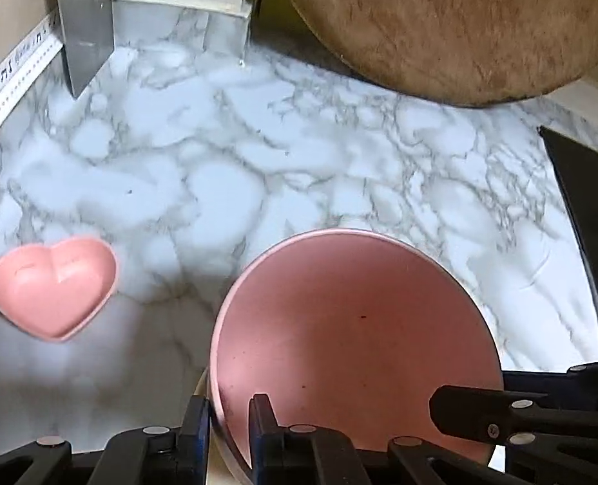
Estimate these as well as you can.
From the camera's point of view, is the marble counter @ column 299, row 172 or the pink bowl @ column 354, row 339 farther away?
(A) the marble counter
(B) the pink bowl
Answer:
(A)
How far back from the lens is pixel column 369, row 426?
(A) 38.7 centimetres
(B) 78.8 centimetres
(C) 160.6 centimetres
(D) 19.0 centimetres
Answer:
(D)
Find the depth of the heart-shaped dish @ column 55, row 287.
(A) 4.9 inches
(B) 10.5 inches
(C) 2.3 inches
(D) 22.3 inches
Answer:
(B)
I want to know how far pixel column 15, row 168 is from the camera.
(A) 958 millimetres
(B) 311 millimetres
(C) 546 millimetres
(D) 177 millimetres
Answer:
(B)
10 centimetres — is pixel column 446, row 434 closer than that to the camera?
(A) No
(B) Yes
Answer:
(A)
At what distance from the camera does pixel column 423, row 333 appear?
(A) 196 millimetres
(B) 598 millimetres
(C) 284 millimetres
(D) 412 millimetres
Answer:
(A)
